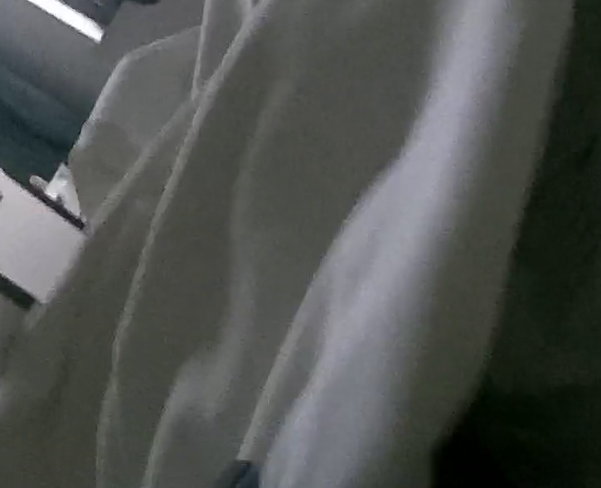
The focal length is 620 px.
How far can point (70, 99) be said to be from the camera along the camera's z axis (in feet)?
6.29

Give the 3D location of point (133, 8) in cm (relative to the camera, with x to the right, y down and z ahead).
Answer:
(-50.6, -71.8, 171.9)

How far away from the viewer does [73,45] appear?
1825 mm

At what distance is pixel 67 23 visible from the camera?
1.79 metres

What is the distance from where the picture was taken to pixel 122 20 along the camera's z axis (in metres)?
1.75

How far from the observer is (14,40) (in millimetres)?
1794

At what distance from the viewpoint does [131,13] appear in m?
1.73

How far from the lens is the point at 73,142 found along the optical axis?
6.395ft

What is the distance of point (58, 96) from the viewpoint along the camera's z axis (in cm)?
190.9

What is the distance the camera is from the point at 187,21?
172.0 centimetres

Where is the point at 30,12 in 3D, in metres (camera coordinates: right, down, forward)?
(-0.873, -0.770, 1.755)

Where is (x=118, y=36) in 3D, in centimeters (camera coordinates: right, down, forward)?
(-56.6, -65.4, 178.7)
